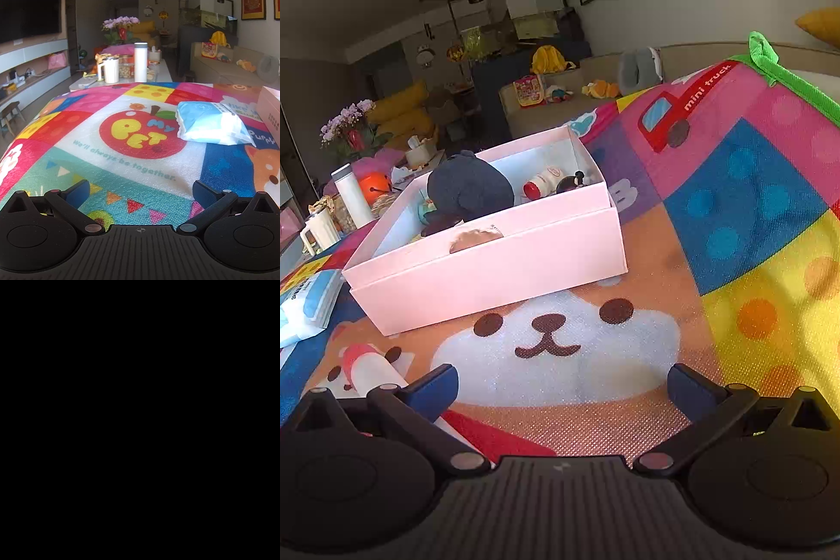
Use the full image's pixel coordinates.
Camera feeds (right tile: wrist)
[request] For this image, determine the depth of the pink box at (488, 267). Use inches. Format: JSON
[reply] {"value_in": 8}
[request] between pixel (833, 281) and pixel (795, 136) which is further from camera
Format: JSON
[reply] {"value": "pixel (795, 136)"}
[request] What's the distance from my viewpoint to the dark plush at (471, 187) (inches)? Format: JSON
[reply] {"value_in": 10}
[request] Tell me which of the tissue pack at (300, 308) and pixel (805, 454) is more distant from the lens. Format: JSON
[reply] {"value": "tissue pack at (300, 308)"}
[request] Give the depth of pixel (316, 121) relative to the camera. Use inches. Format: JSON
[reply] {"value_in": 103}
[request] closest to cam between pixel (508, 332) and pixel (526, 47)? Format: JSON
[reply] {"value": "pixel (508, 332)"}
